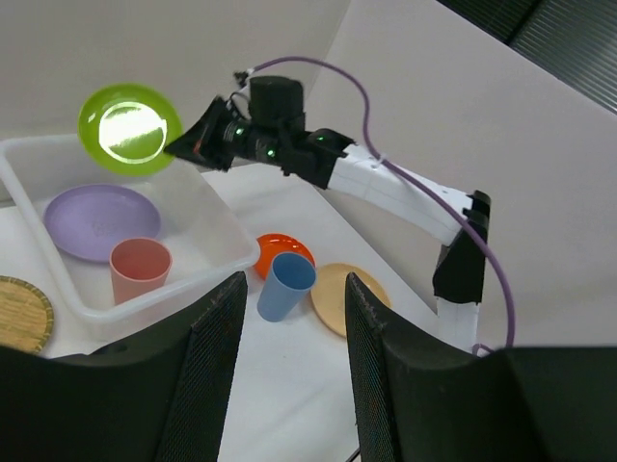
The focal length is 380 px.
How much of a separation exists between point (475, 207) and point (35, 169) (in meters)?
0.727

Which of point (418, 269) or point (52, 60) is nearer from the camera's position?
point (52, 60)

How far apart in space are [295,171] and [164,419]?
45.6cm

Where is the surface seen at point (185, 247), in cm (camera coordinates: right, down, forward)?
(-25.1, 2.7, 77.2)

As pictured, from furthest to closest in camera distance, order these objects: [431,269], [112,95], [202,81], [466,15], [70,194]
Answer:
[466,15]
[431,269]
[202,81]
[70,194]
[112,95]

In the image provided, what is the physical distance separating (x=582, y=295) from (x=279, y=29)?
83.0cm

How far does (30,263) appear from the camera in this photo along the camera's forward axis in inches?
24.68

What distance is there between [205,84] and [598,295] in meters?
0.891

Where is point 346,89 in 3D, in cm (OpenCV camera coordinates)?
(9.8, -37.6, 97.3)

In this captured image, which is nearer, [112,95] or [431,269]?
[112,95]

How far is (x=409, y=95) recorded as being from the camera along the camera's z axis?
86.3 centimetres

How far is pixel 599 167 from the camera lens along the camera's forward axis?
25.82 inches

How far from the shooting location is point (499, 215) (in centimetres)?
79.8

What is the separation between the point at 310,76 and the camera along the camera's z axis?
39.59 inches

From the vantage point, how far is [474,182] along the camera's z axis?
81.4 cm

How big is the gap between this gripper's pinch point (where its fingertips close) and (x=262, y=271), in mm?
659

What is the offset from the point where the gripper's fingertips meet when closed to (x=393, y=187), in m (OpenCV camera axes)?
(0.112, -0.076, 0.323)

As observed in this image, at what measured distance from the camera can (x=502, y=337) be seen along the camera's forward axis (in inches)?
34.19

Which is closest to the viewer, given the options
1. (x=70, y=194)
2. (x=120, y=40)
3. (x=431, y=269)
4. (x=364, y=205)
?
(x=120, y=40)

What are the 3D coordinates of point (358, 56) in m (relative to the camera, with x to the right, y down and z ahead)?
(0.122, -0.438, 0.924)

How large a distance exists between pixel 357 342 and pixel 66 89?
730 millimetres

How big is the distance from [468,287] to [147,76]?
66.3 cm

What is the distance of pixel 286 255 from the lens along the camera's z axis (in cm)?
69.8

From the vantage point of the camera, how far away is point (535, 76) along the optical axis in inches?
26.97

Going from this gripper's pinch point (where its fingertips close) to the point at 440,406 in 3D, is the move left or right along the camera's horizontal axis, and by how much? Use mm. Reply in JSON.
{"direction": "right", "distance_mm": 22}

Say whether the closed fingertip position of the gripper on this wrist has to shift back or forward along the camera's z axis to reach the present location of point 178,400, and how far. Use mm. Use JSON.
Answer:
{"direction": "back", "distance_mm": 77}

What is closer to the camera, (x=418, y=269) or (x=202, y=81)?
(x=202, y=81)
